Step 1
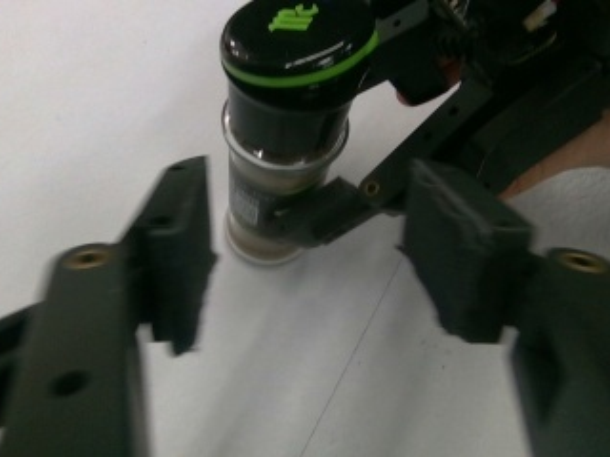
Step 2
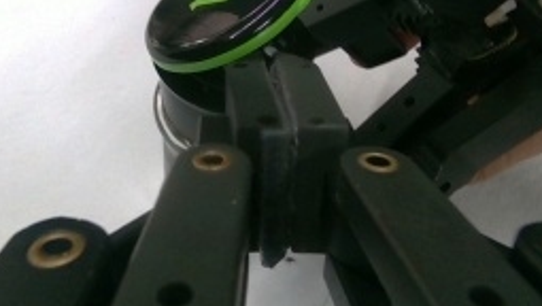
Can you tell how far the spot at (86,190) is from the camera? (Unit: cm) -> 19.5 cm
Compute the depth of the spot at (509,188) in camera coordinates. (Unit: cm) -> 23.3 cm
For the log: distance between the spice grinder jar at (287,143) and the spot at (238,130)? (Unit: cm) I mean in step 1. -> 1.5 cm
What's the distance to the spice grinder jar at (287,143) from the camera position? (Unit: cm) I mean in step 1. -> 11.9 cm
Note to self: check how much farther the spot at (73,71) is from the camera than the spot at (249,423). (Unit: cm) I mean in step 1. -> 7.6 cm
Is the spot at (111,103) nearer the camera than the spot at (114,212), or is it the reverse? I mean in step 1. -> the spot at (114,212)
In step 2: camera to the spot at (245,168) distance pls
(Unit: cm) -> 7.7 cm
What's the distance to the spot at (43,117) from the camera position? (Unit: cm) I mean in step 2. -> 20.8 cm
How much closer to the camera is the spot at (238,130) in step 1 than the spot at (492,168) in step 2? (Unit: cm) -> 2.2 cm
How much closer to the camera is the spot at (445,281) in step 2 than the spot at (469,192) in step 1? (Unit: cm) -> 3.4 cm
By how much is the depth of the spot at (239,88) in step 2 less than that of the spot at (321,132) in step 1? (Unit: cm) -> 2.1 cm
